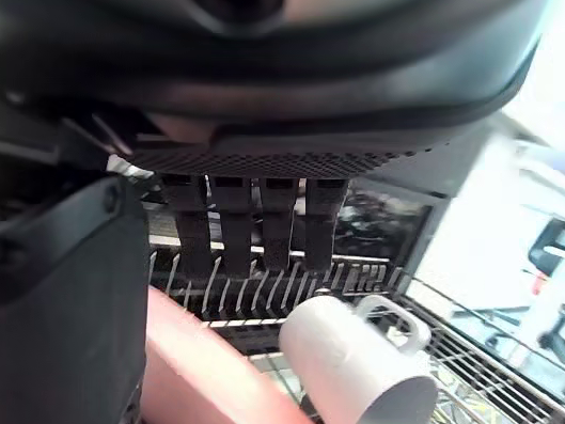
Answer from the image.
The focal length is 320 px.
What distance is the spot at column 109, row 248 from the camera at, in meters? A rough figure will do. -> 0.06
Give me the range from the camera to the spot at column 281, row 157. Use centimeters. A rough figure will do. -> 8
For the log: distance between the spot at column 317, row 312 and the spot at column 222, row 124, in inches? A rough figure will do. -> 10
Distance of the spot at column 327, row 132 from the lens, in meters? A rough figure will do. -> 0.06
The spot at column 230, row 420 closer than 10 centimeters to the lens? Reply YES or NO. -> NO.
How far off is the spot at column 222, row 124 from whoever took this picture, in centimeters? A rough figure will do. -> 6
